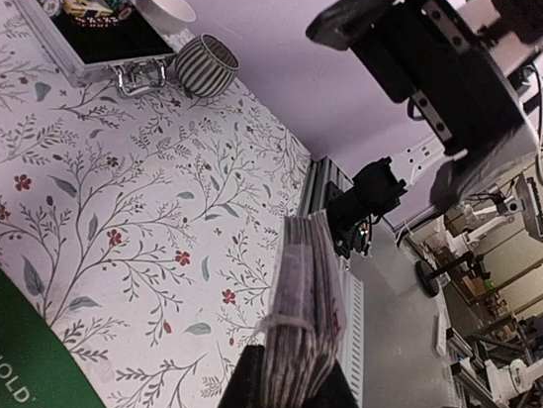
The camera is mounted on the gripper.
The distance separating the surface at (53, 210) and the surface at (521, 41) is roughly 34 cm.
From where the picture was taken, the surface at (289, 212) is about 53 cm away.
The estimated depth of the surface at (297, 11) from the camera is 65 cm.
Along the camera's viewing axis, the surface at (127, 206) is 31 cm out.
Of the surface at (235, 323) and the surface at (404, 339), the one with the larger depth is the surface at (404, 339).
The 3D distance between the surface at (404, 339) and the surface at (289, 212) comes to 33 cm.
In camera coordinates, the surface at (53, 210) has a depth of 24 cm.
